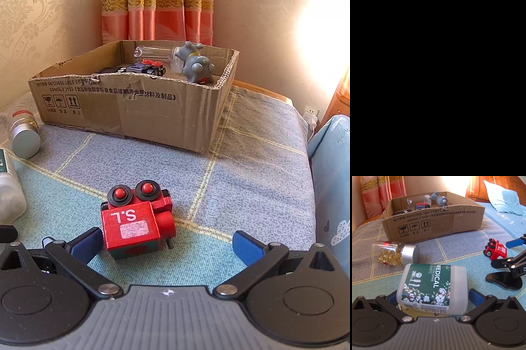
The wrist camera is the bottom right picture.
**Question:** If I drew a straight line from the open cardboard box near [432, 220] to the cotton swab tub near [433, 288], how long would it be? Round it.
**Answer:** About 15 cm.

**Question:** Does the grey toy animal near [439, 199] lie farther from the camera than the surface at [390, 236]? True or false?
**Answer:** True.

**Question:** Find the real distance, not the image one, between the capsule jar near [393, 253] and the surface at [436, 241]. Round it.
**Answer:** About 11 cm.

**Question:** In this image, which is closer: the capsule jar near [393, 253] or the open cardboard box near [432, 220]?
**Answer:** The capsule jar.

**Question:** Which is closer to the camera if you compare the surface at [462, 281] and the surface at [486, 272]?
**Answer:** The surface at [462, 281].

**Question:** What depth would a depth sensor at the camera report for the cotton swab tub near [433, 288]? Round it.
**Answer:** About 11 cm.

**Question:** What depth does the camera see the surface at [436, 241] at? Round it.
**Answer:** About 23 cm.

**Question:** Find the depth of the surface at [437, 309]. Round it.
**Answer:** About 10 cm.

